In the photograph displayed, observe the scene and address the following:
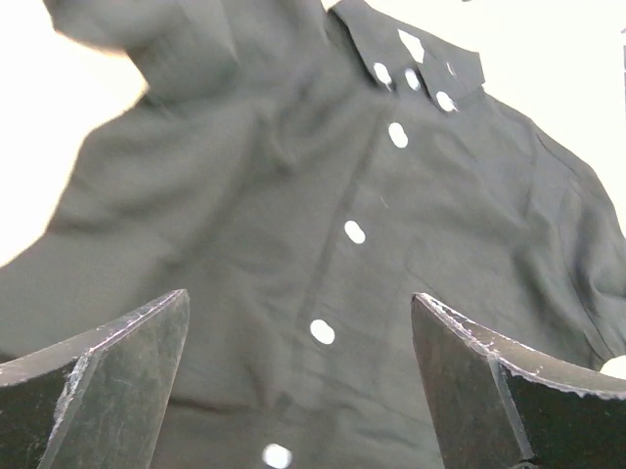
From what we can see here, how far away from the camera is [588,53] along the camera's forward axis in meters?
0.481

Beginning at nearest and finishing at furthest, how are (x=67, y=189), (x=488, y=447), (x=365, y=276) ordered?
(x=488, y=447) → (x=67, y=189) → (x=365, y=276)

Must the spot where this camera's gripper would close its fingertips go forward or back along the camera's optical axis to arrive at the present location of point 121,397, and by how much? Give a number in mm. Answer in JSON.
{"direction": "back", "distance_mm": 52}

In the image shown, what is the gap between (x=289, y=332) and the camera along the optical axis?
0.838ft

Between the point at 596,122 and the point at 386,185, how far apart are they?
31.5cm

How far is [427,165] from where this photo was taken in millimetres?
322

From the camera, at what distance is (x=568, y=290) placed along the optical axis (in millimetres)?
330

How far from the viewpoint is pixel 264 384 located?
241mm

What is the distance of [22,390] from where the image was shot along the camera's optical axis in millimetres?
64

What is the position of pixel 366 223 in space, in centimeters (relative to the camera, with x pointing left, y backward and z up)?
(-3.7, -30.0, 1.1)

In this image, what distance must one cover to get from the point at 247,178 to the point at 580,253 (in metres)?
0.299

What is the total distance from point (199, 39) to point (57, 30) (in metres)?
0.098

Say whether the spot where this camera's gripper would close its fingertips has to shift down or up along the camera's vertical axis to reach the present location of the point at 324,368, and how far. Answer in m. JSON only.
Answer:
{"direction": "down", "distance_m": 0.064}

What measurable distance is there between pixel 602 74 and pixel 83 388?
2.018 feet

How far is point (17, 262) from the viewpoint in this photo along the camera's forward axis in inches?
8.46

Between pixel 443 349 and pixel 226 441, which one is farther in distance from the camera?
pixel 226 441

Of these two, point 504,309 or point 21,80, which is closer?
point 21,80

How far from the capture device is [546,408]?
2.43 inches

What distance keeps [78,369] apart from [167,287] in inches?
6.52

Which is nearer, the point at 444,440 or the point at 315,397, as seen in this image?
the point at 444,440

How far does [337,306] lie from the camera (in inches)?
10.78

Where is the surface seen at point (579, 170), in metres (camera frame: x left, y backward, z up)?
(-0.269, -0.390, 0.069)

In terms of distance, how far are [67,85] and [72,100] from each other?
0.038ft

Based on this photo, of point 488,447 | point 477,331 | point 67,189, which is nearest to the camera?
point 488,447

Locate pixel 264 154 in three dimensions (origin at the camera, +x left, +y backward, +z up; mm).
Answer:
(38, -266, 58)

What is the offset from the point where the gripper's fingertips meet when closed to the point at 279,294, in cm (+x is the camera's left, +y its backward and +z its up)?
(1.9, -11.3, -1.5)

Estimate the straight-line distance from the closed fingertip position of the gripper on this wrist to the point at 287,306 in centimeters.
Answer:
11.5
